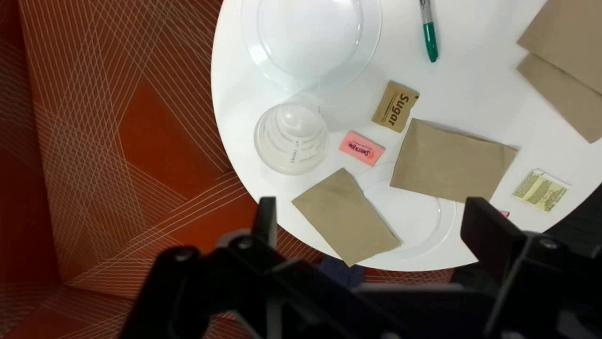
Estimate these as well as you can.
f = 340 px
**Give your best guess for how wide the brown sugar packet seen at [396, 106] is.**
4.5 centimeters

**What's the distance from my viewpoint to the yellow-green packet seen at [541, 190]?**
52.4 centimeters

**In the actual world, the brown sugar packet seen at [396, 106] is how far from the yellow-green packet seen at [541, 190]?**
26.1 centimeters

